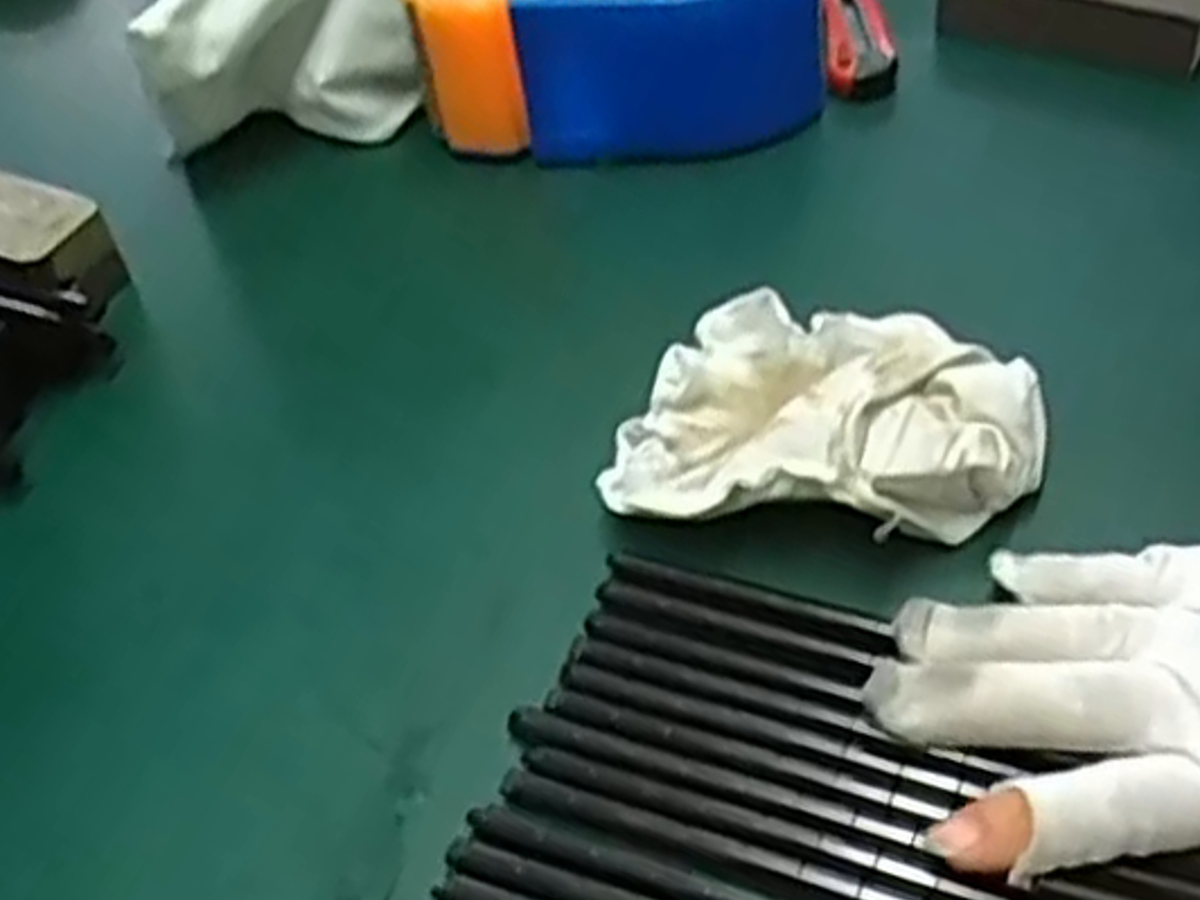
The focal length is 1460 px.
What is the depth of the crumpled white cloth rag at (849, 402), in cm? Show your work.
Opposite edges: (617, 428), (1046, 465)
True size: about 11.6 cm
Apparent size = sqrt((1046 - 617)^2 + (465 - 428)^2) = 431 px
Depth = focal length * true size / apparent size = 1460 * 11.6 / 431 = 39.3 cm
